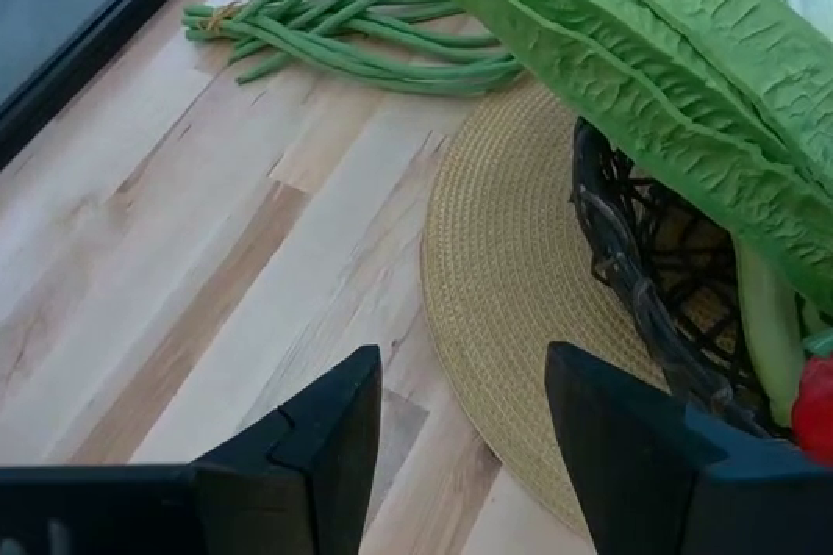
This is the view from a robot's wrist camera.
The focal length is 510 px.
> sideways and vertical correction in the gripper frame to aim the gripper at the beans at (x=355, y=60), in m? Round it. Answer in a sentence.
In the gripper frame, pointing the fingers straight at the beans at (x=355, y=60) calls for a shift of 0.05 m to the left and 0.08 m up.
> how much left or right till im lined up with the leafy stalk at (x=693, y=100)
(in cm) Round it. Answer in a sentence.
The lateral move that lines the hand up with the leafy stalk at (x=693, y=100) is 8 cm to the right.
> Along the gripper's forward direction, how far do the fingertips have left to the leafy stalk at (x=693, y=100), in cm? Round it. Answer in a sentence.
The leafy stalk at (x=693, y=100) lies ahead of the gripper tips, along the gripper axis, by 8 cm.
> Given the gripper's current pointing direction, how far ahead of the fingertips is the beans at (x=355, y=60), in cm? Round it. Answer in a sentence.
Along where the gripper points, the separation between its tips and the beans at (x=355, y=60) is 29 cm.
